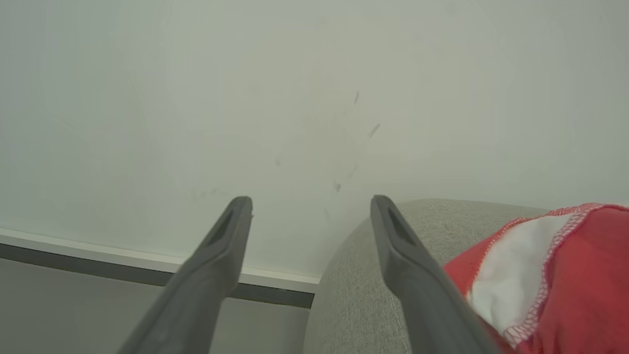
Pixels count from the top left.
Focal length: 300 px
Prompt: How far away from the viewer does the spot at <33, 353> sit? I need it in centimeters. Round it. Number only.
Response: 37

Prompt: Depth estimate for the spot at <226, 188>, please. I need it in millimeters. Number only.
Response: 434

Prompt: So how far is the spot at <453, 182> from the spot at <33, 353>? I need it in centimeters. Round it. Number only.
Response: 62

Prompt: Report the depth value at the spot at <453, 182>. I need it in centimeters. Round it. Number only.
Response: 41

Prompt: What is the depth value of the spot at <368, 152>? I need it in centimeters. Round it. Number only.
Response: 40

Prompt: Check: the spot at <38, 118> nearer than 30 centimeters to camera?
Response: No.

